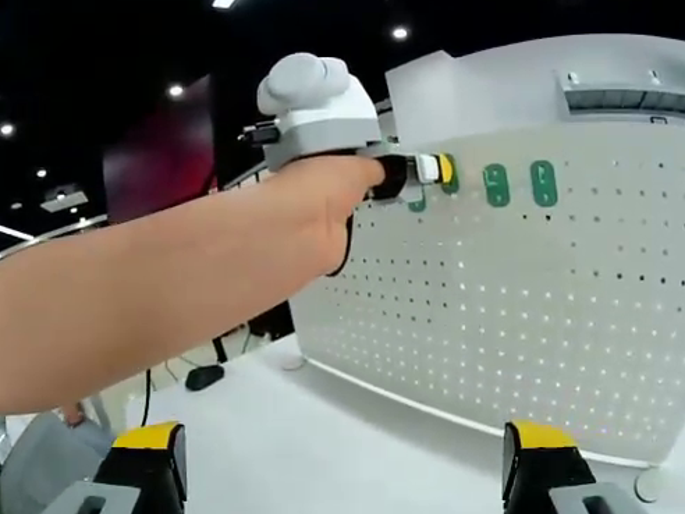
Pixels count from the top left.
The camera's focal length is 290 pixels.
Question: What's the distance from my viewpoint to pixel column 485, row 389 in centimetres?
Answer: 31.4

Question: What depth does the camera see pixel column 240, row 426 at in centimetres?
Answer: 40.9

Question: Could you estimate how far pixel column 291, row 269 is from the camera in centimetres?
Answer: 14.8

